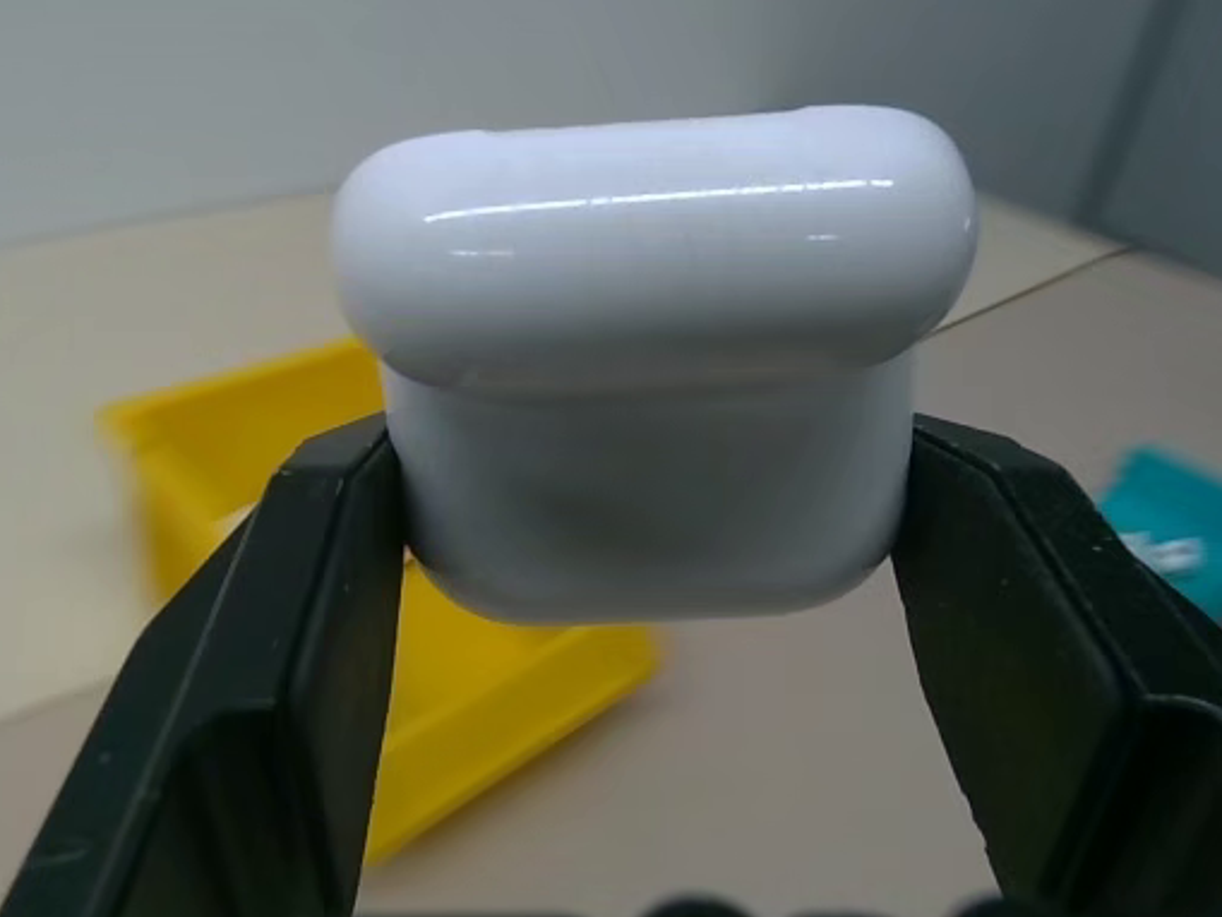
How wide should I open the fingers to get around the white case located at (x=651, y=363), in centimeters? A rough figure will do. Return JSON.
=> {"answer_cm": 4}
